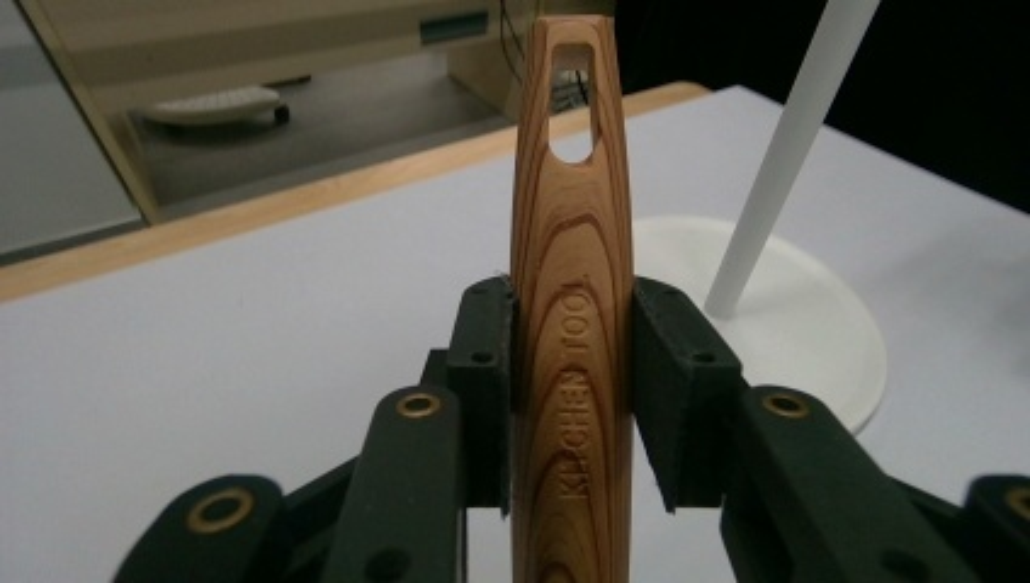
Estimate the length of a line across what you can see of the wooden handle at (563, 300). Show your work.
Physical size ≈ 2.0 cm
Opposite edges: (521, 300), (630, 300)
Apparent size = 630 − 521 = 109 px
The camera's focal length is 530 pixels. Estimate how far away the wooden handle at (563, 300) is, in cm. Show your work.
Distance from the camera = focal length × physical size / apparent size = 530 × 2.0 / 109 = 9.7 cm
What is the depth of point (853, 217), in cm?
45.3
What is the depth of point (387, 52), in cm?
137.2
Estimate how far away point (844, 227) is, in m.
0.443
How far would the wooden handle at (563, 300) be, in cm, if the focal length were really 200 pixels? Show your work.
Distance from the camera = focal length × physical size / apparent size = 200 × 2.0 / 109 = 3.7 cm
